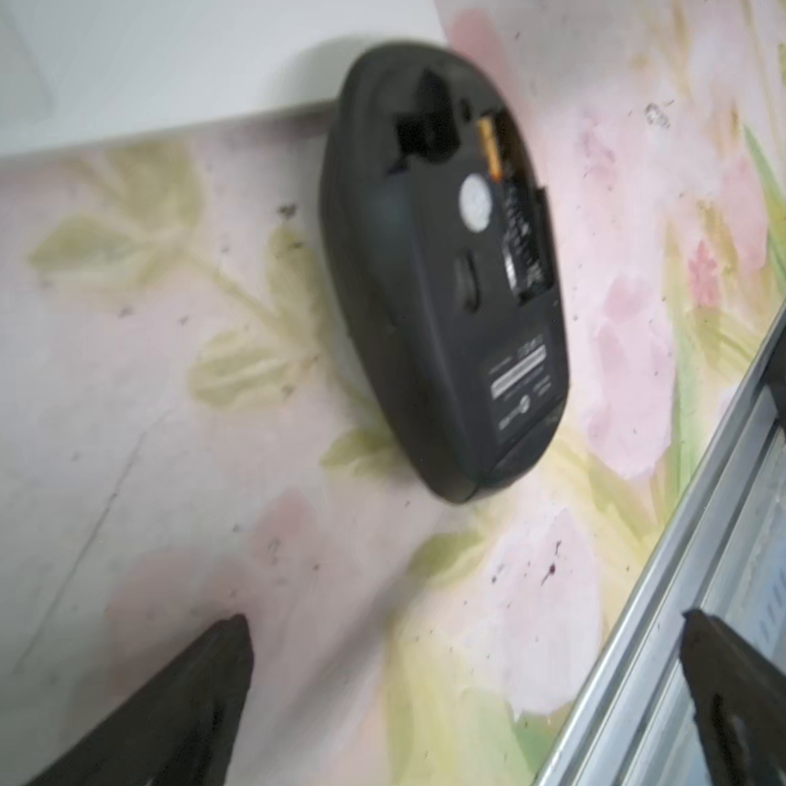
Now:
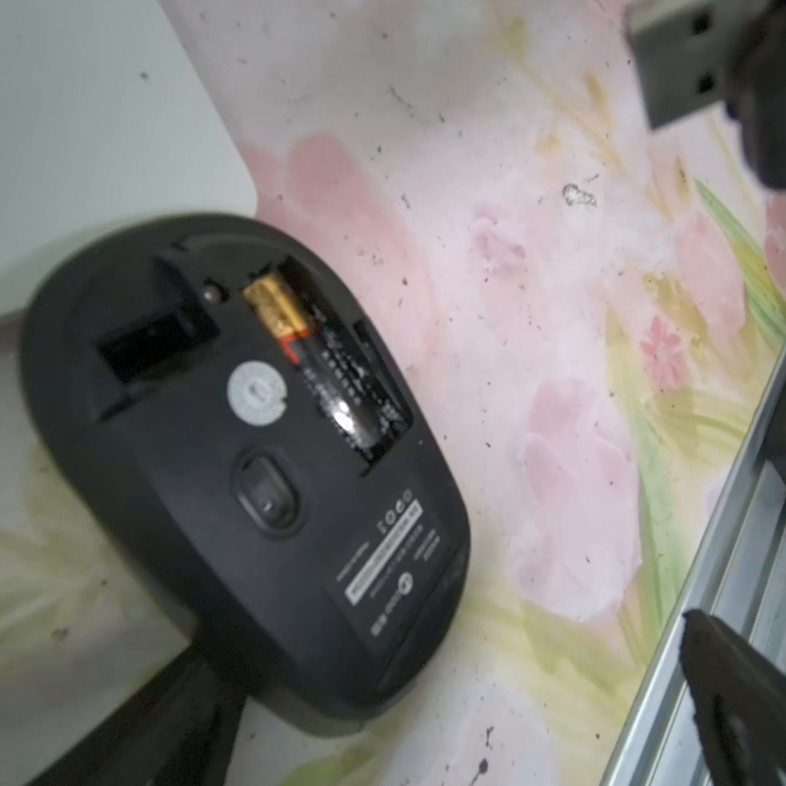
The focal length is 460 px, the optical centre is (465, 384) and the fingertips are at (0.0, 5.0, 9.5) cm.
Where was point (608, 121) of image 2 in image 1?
[686, 53]
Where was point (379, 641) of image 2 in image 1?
[502, 435]
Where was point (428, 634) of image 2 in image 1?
[529, 451]
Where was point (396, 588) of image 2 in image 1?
[518, 403]
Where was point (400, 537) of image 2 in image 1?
[529, 368]
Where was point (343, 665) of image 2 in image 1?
[478, 436]
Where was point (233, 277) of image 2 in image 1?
[476, 106]
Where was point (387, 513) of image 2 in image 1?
[525, 344]
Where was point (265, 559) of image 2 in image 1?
[456, 326]
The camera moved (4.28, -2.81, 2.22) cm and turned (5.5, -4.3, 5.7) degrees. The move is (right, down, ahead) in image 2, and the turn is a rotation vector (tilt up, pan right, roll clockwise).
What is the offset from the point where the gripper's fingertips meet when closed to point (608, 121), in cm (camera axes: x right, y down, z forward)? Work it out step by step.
In image 1: (686, 53)
Lens distortion: small
With the camera's turn undone = (686, 53) rotated by (-5.5, 4.3, -5.7) degrees = (683, 85)
Disparity in x = 683 - 608 = 75 px
Pixels from centre = 683 - 465 = 218 px
Depth = (focal length * move right - pixels from centre * move ahead) / disparity = (460 * 4.28 - 218 * 2.22) / 75 = (1968.8 - 483.96) / 75 = 1484.84 / 75 = 19.8 cm
Right of the camera ≈ 6.2 cm
Down from the camera ≈ -10.6 cm
From the fingertips = (right, down, depth) - fingertips = (6.2, -10.6, 19.8) - (0.0, 5.0, 9.5) = (6.2, -15.6, 10.3) cm
Is that point where the fingertips would close? no
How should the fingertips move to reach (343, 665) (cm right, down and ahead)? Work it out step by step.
In image 1: (478, 436)
Lens distortion: small
With the camera's turn undone = (478, 436) rotated by (-5.5, 4.3, -5.7) degrees = (521, 478)
Disparity in y = 478 - 665 = -187 px
Pixels from centre = 478 - 384 = 94 px
Depth = (focal length * move down - pixels from centre * move ahead) / disparity = (460 * (-2.81) - 94 * 2.22) / (-187) = (-1292.6 - 208.68) / (-187) = -1501.28 / (-187) = 8.0 cm
Right of the camera ≈ -2.1 cm
Down from the camera ≈ 4.6 cm
From the fingertips = (right, down, depth) - fingertips = (-2.1, 4.6, 8.0) - (0.0, 5.0, 9.5) = (-2.1, -0.4, -1.5) cm
Is that point where the fingertips would close? maybe
